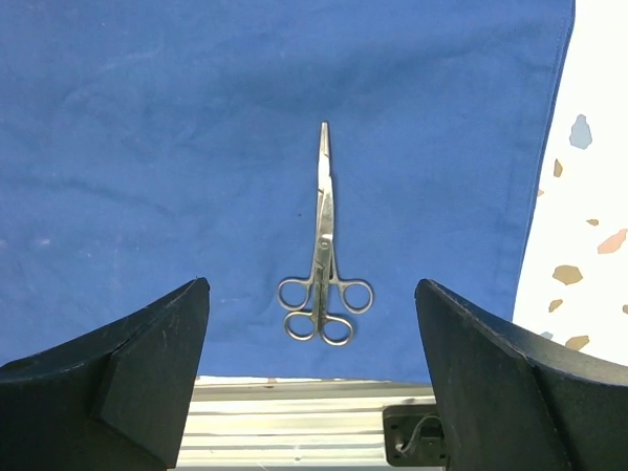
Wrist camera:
In terms of distance to the camera, which is greater: the spot at pixel x=594, y=5 or the spot at pixel x=253, y=285?
The spot at pixel x=253, y=285.
Identify whichever of the spot at pixel x=421, y=359 and the spot at pixel x=254, y=202 lies farther from the camera.
The spot at pixel x=421, y=359.
Looking at this photo, is the spot at pixel x=548, y=261 farther from the camera than the spot at pixel x=125, y=91? Yes or no?
Yes.
Checking: how far is the spot at pixel x=251, y=210 from my camera right now?
276 millimeters.
